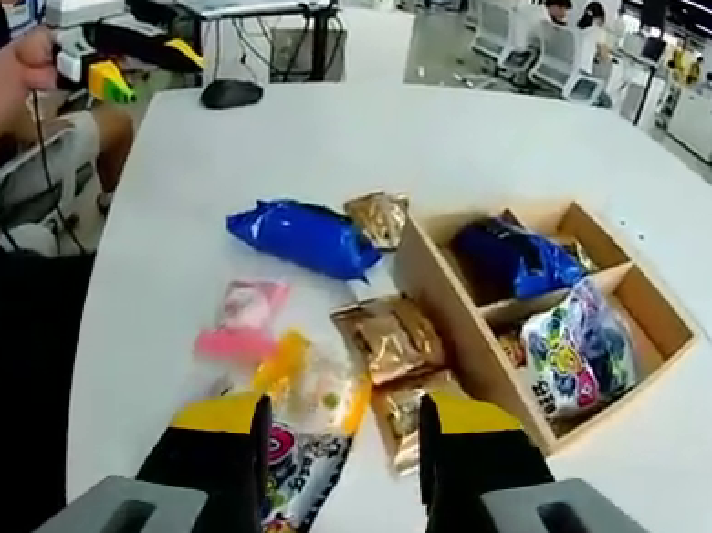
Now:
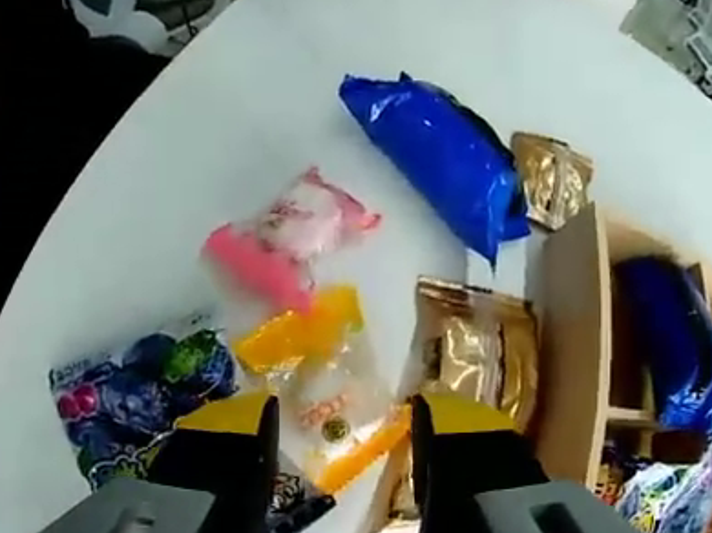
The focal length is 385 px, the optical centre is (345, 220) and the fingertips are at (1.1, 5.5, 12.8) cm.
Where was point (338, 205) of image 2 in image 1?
[261, 291]
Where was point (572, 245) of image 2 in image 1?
[411, 250]
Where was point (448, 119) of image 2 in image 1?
[298, 214]
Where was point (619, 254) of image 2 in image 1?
[447, 237]
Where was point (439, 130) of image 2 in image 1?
[296, 224]
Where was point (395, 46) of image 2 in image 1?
[240, 182]
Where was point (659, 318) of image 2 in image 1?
[485, 254]
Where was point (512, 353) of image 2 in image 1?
[406, 318]
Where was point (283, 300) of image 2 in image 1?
[260, 352]
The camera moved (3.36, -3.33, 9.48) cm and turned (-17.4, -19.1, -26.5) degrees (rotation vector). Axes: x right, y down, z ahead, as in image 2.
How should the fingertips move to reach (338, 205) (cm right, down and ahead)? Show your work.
Same point in image 1: (261, 291)
Lens distortion: small
Without the rotation = (261, 291) rotated by (17.4, 19.1, 26.5) degrees = (392, 161)
Parallax in x = 392 − 338 = 54 px
Pixels from centre = 392 − 345 = 47 px
Depth = (focal length × move right − pixels from centre × move ahead) / parallax = (385 × 3.36 − 47 × 9.48) / 54 = (1293.6 − 445.56) / 54 = 848.04 / 54 = 15.7 cm
Right of the camera = (x − centre x) × depth / focal length = (338 − 345) × 15.7 / 385 = -0.3 cm
Down from the camera = (y − centre y) × depth / focal length = (205 − 220) × 15.7 / 385 = -0.6 cm
From the fingertips = (right, down, depth) − fingertips = (-0.3, -0.6, 15.7) − (1.1, 5.5, 12.8) = (-1.4, -6.1, 2.9) cm
If I closed now, would that point be between the fingertips? no
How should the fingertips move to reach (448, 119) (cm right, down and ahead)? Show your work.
Same point in image 1: (298, 214)
Lens distortion: too large to triangulate
Depth by eye ≈ 17.1 cm
Right of the camera ≈ 4.8 cm
Down from the camera ≈ -4.7 cm
From the fingertips = (right, down, depth) − fingertips = (4.8, -4.7, 17.1) − (1.1, 5.5, 12.8) = (3.7, -10.2, 4.3) cm
If I closed now, would that point be between the fingertips? no
